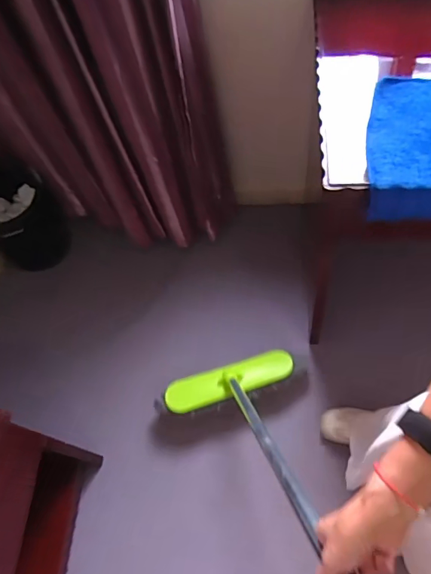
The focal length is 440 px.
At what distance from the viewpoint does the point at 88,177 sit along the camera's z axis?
1.433 meters

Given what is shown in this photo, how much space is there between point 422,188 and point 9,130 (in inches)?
47.87

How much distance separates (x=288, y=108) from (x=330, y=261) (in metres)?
0.559

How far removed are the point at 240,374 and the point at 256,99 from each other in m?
0.951

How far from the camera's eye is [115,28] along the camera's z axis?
1.007 meters

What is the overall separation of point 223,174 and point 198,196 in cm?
30.7

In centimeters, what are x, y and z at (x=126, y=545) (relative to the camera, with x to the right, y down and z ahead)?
(-25.2, 73.9, 121.9)

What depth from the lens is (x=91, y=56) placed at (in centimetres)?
106.3

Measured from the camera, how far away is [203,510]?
1.276 meters

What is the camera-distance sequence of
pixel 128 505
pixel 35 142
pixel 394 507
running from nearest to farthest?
pixel 394 507
pixel 128 505
pixel 35 142

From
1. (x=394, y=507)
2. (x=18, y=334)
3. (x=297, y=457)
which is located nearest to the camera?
(x=394, y=507)

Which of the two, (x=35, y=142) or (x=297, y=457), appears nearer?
(x=297, y=457)

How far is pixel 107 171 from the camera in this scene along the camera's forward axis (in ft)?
4.495

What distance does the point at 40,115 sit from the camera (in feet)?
4.281

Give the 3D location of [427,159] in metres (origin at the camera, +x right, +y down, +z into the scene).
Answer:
(0.366, -0.218, 0.736)

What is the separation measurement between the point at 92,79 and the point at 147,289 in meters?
0.767

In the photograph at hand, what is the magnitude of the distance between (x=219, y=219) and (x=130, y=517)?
0.995m

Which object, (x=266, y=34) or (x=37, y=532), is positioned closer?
(x=37, y=532)

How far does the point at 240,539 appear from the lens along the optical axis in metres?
1.227

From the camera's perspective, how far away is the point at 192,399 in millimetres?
1216

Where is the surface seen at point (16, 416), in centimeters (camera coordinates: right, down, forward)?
(-67.4, 44.7, 154.0)

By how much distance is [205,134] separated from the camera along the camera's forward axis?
5.285 feet

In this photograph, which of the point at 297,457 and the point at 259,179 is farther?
the point at 259,179
